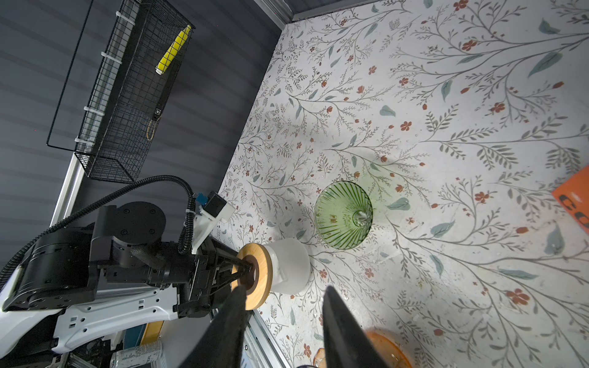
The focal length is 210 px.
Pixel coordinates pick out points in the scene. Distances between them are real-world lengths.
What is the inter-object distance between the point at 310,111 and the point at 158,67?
0.34 meters

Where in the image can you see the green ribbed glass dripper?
(344, 213)

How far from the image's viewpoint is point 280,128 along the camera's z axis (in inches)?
22.76

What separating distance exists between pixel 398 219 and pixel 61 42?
0.74 metres

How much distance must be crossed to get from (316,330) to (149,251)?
1.023ft

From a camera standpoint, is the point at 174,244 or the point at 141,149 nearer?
the point at 174,244

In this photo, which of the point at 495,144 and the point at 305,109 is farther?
the point at 305,109

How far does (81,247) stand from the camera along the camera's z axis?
0.874ft

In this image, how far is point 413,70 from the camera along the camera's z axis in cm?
35.9

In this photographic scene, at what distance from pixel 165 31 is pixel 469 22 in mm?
628

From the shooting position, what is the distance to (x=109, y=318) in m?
0.40

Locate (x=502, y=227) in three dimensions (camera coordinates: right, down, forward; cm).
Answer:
(26.1, 5.3, 24.6)

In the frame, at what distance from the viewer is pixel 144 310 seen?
420mm

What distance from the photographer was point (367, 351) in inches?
2.34

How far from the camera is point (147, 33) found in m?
0.50

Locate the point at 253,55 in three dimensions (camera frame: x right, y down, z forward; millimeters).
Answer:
(-104, -390, 695)

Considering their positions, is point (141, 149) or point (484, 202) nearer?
point (484, 202)

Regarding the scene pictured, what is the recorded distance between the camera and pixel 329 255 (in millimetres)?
393
